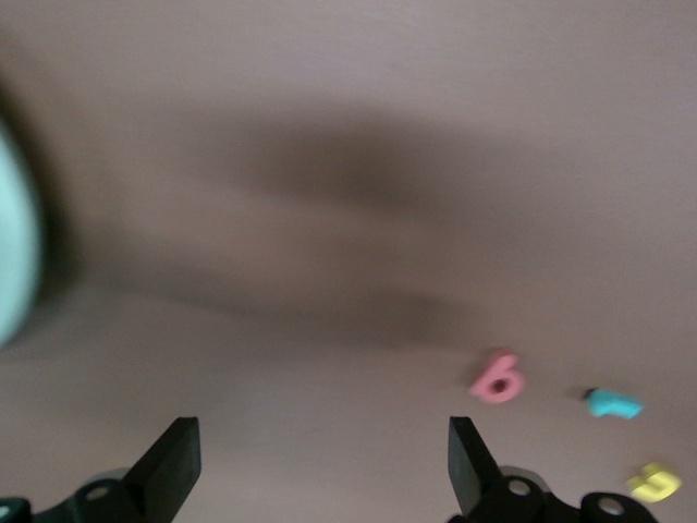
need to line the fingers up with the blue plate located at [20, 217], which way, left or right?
Pretty sure it's left.

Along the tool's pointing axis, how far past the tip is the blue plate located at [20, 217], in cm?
3.7 cm along the approach axis.

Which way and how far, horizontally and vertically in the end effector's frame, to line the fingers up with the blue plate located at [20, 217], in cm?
It's 14.4 cm to the left and 8.2 cm up in the gripper's frame.

